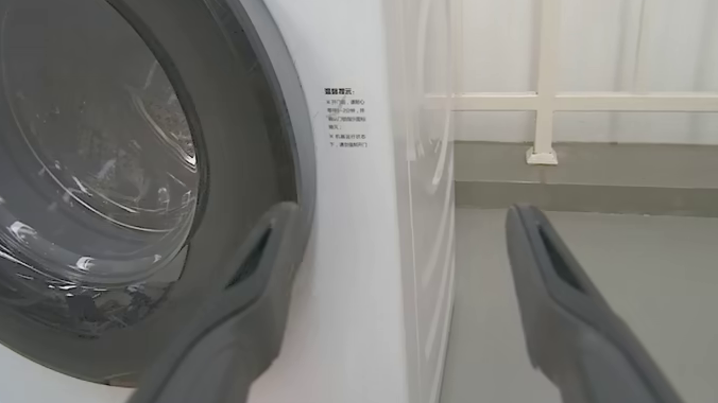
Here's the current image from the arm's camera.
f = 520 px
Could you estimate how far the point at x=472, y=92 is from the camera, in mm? 1387 mm
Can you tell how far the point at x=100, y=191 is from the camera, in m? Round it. 0.56 m
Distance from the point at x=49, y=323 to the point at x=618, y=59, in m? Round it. 1.30 m
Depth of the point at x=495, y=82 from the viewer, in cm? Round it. 137 cm
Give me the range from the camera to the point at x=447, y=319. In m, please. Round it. 0.86 m
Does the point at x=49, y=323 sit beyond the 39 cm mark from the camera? yes
